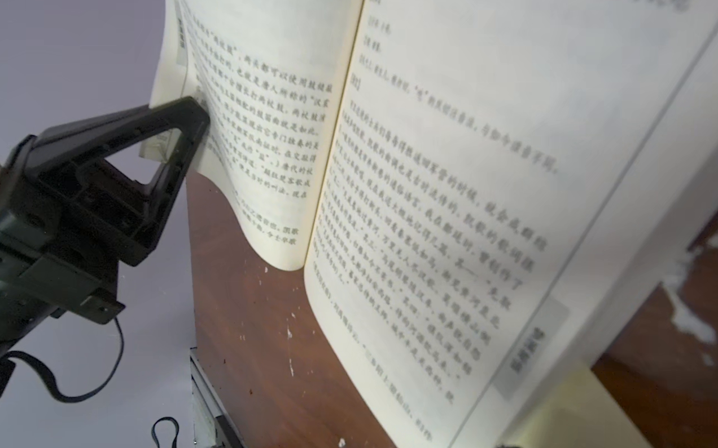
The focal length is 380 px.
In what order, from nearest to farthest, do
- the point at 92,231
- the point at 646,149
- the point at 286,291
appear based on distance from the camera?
the point at 646,149
the point at 92,231
the point at 286,291

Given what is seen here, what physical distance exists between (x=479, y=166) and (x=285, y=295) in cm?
18.3

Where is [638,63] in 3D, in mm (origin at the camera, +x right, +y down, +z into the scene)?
(52, -28, 75)

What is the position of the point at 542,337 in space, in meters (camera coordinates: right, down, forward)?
(0.047, 0.028, 0.100)

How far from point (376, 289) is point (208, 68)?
0.121m

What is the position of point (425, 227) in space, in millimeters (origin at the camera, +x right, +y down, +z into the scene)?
(21, 2, 125)

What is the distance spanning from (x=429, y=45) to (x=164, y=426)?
71.1 cm

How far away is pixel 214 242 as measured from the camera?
0.433 metres

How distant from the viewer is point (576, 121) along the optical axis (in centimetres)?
8.4

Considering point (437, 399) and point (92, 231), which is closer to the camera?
point (437, 399)

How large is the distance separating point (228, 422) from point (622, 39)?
1.516 ft

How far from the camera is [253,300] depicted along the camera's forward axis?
12.44 inches

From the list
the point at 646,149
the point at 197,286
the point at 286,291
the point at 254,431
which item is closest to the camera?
the point at 646,149

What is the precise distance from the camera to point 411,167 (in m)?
0.127

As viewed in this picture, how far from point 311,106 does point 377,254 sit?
0.065 meters

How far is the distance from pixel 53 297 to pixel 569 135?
22.9 cm

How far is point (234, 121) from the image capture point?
179 mm

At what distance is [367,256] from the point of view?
0.515ft

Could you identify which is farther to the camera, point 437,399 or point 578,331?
point 437,399

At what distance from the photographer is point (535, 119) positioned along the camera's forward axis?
0.298 ft

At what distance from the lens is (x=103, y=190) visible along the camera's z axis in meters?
0.200

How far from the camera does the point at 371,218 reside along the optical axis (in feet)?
0.496

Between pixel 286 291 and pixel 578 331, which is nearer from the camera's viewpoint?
pixel 578 331
